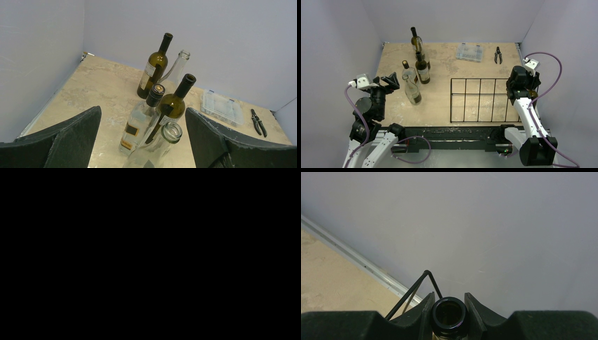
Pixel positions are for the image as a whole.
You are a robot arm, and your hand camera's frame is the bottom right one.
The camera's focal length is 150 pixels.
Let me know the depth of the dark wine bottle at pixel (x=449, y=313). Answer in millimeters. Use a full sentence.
Measured from the camera, the dark wine bottle at pixel (x=449, y=313) is 118 mm away.
